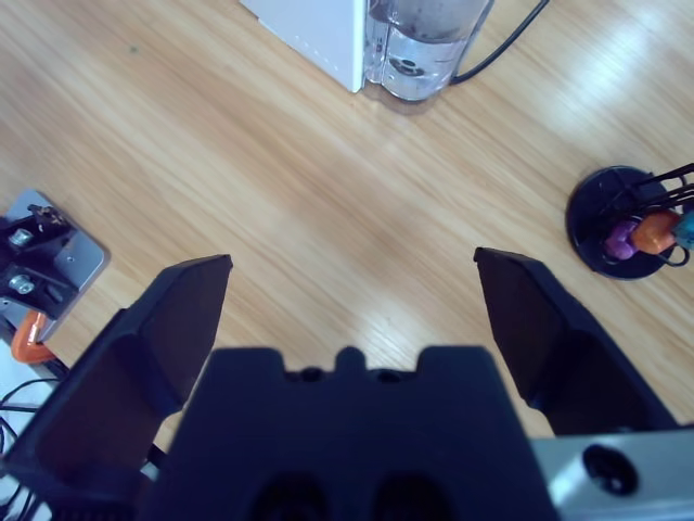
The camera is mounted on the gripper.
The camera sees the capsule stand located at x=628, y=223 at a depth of 27.0 centimeters.
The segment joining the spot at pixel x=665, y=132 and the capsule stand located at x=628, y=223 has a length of 14.1 centimeters.
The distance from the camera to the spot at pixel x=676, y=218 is 23.0 centimeters.
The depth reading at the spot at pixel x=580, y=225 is 30.6 centimeters.
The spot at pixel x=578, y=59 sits 32.1 centimeters from the camera.
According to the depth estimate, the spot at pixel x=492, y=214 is 31.4 centimeters from the camera.
